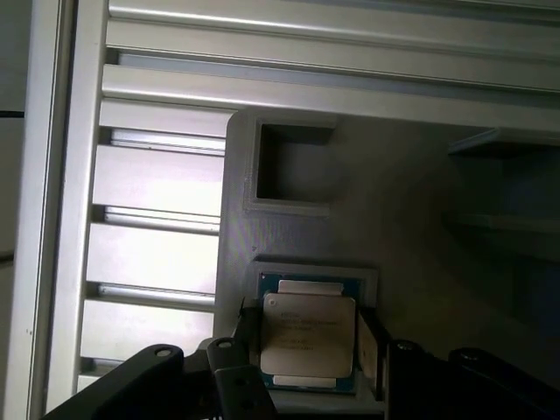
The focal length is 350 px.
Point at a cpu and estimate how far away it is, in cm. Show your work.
Location: (309, 337)
Endpoints: (306, 390), (314, 273)
Span in the image = √((314 - 306)² + (390 - 273)²) = 117 px
Real span ≈ 5.4 cm
Depth = focal length · real span / span in the image = 350 · 5.4 / 117 = 16.2 cm
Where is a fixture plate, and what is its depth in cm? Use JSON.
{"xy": [395, 202], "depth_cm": 16.6}
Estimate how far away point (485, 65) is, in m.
0.17
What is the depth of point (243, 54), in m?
0.17
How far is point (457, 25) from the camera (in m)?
0.17
